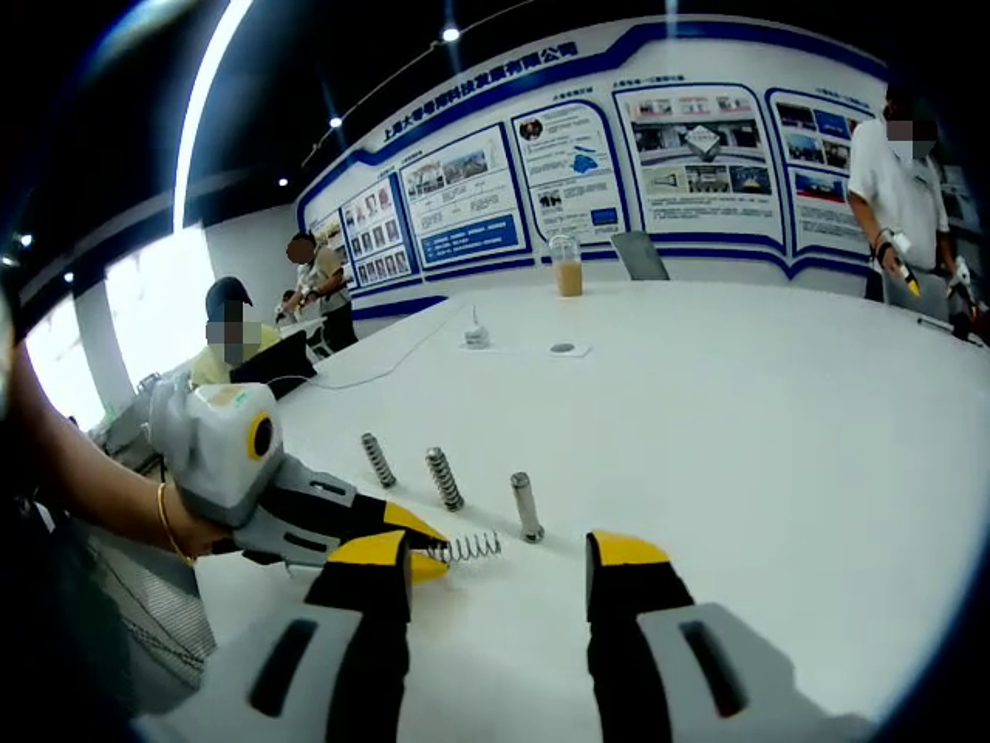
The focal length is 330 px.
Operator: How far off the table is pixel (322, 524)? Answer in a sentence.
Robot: It's 5.7cm up.
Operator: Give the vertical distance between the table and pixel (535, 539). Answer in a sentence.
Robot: Its height is 0.0cm.
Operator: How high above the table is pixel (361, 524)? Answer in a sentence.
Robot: Its height is 5.1cm.
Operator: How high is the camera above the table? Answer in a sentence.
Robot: The camera is at 19.2cm.
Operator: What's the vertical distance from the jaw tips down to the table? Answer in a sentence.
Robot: I'd estimate 8.4cm.
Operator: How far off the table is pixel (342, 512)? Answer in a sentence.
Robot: Its height is 6.0cm.
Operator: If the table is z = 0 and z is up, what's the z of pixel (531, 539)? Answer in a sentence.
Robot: It's 0.0cm up.
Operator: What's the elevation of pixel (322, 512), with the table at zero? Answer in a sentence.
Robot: It's 6.4cm up.
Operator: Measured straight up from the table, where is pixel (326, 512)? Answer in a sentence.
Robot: It's 6.3cm up.
